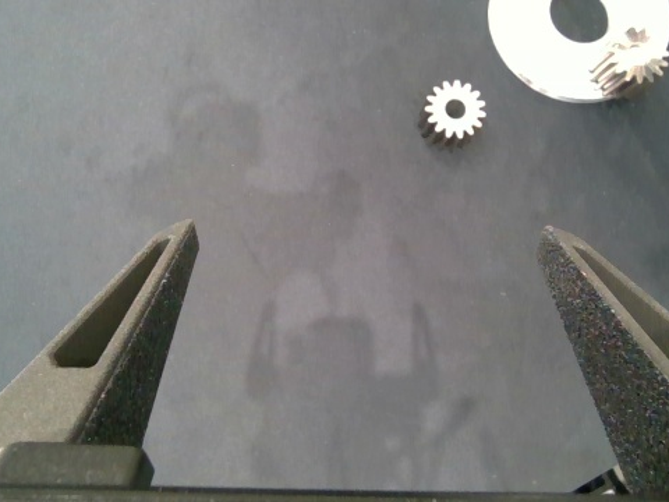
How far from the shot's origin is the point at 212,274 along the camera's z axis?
319 millimetres

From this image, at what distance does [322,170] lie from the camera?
33.1 centimetres

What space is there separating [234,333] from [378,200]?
5.50 inches

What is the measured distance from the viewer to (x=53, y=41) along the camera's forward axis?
1.094ft

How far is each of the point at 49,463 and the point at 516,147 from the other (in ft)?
1.131

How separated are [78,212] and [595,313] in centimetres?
32.9

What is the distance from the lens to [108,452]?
62mm

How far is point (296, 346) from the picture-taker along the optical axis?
1.035 feet

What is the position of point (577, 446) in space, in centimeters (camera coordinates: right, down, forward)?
(16.9, 13.7, 31.4)

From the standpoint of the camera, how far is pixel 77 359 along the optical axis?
81mm

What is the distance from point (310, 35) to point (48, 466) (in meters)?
0.343

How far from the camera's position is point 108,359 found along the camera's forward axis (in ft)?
0.253

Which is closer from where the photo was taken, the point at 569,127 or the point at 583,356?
the point at 583,356

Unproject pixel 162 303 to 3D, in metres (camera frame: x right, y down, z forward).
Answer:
(-0.038, 0.011, 0.098)

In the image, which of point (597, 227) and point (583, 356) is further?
point (597, 227)

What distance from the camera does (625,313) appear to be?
3.58 inches

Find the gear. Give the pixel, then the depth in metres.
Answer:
(455, 108), 0.321 metres
